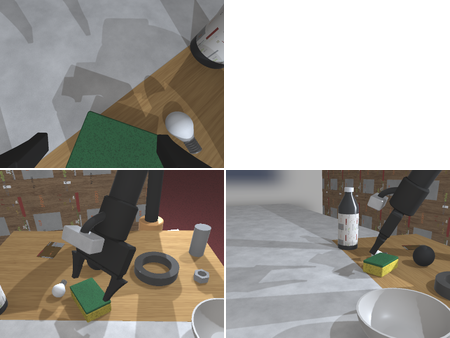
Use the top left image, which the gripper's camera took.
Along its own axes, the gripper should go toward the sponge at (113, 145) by 0.8 centimeters to the right and 2.1 centimeters down.
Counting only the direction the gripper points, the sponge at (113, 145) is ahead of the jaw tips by 2.9 centimeters.
